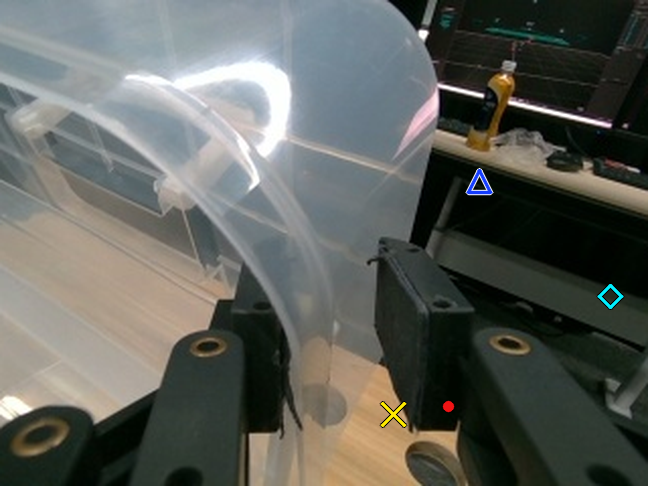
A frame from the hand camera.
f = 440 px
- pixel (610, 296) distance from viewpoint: 146.7 centimetres
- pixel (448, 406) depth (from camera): 8.0 centimetres
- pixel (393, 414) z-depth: 40.2 centimetres
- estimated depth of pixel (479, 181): 102.0 centimetres
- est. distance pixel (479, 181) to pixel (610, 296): 78.6 centimetres
